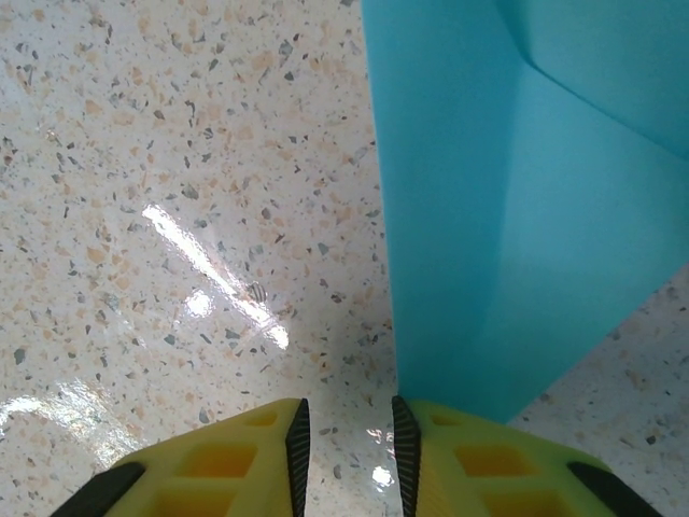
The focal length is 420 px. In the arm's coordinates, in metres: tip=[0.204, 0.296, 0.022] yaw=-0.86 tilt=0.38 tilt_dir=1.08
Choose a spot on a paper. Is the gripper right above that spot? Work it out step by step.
Paper: pixel (517, 214)
Where the gripper would land: (359, 392)
Error right in the image ≈ 0.035 m
Error up in the image ≈ 0.045 m
Image right, in the arm's axes = (cos(yaw), sin(yaw)) = (cos(-0.86), sin(-0.86)) = (0.652, -0.758)
Image up, in the arm's axes = (-sin(yaw), cos(yaw)) = (0.758, 0.652)
Move = error right × image right + error up × image up = 0.035 × (0.652, -0.758) + 0.045 × (0.758, 0.652) = (0.057, 0.003) m
Goal = tip + move = (0.204, 0.296) + (0.057, 0.003) = (0.261, 0.299) m
Distance to move = √(0.057² + 0.003²) = 0.057 m
Lined up (within 0.02 m)? 0.057 ≥ 0.02, so no
